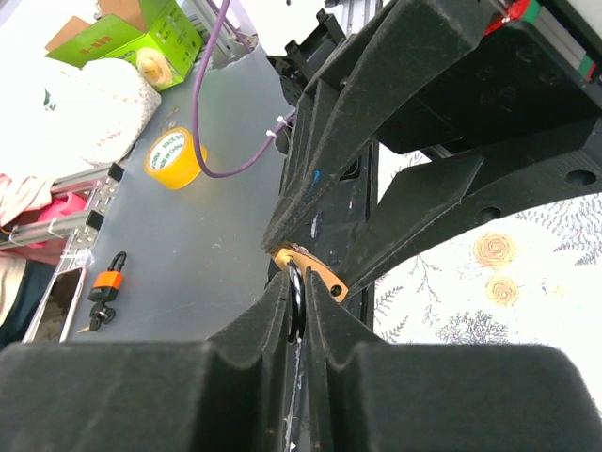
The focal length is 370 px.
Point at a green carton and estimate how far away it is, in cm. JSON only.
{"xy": [149, 33], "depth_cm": 69.9}
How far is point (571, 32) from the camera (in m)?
0.102
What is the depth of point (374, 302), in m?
0.368
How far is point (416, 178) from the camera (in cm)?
16.9
